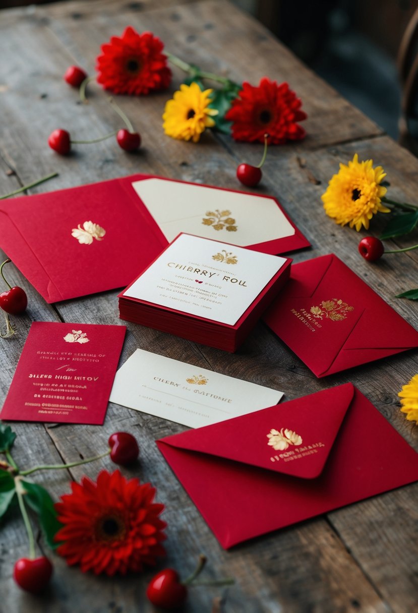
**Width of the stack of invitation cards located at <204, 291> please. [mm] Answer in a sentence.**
The stack of invitation cards located at <204, 291> measures 86 mm across.

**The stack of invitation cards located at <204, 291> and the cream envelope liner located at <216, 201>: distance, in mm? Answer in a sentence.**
The 3D distance between the stack of invitation cards located at <204, 291> and the cream envelope liner located at <216, 201> comes to 169 mm.

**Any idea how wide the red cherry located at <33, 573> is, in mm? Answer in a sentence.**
The red cherry located at <33, 573> has a width of 24 mm.

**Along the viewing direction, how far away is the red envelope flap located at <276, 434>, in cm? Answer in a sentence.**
The distance from the camera to the red envelope flap located at <276, 434> is 68.4 cm.

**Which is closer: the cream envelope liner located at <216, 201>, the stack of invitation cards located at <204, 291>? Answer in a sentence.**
For the cream envelope liner located at <216, 201> versus the stack of invitation cards located at <204, 291>, closer to the camera is the stack of invitation cards.

